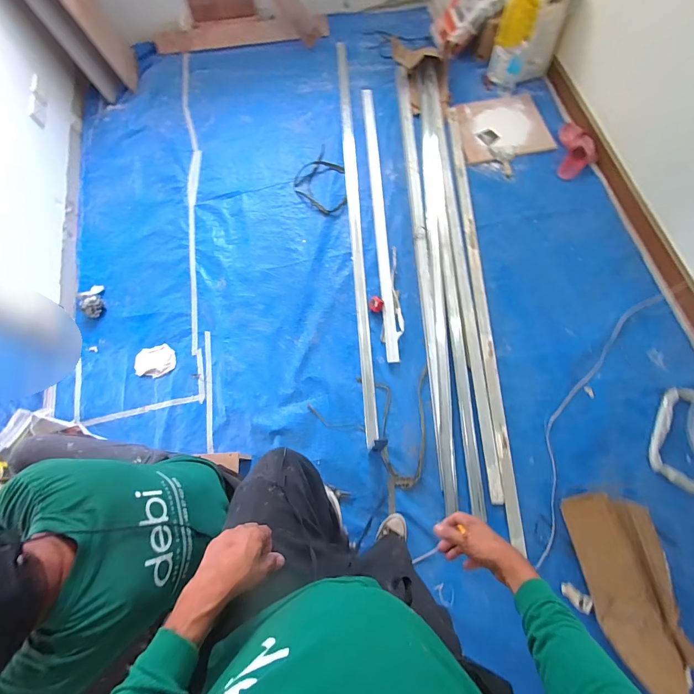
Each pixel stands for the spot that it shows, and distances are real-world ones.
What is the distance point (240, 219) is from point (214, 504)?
1324 millimetres

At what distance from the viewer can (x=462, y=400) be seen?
1415 mm

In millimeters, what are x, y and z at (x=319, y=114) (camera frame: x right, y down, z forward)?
(-150, -1273, 1884)

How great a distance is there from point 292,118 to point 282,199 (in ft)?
1.693

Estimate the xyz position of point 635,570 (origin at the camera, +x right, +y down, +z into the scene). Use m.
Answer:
(0.955, 0.741, 1.140)

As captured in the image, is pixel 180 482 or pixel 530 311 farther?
pixel 530 311

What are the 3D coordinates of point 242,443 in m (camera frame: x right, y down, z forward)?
(-0.418, 0.385, 1.373)

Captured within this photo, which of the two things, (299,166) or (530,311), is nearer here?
(530,311)

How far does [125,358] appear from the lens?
149.5 centimetres

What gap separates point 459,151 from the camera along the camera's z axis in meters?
1.815

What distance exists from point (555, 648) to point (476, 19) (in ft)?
8.733

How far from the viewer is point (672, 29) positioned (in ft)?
4.626

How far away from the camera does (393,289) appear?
62.53 inches

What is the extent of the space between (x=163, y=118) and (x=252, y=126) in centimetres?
46.6

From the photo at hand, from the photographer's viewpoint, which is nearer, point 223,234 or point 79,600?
point 79,600

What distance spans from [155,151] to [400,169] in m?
1.285

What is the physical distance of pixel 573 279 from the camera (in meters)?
1.596

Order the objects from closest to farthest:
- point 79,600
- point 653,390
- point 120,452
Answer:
point 79,600
point 120,452
point 653,390

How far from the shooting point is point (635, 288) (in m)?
1.552

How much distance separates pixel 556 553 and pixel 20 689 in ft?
4.777

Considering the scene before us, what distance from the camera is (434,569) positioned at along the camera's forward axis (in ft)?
4.108

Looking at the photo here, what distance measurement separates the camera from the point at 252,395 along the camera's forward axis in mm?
1442

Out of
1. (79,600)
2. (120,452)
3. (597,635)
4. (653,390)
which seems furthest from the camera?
(653,390)
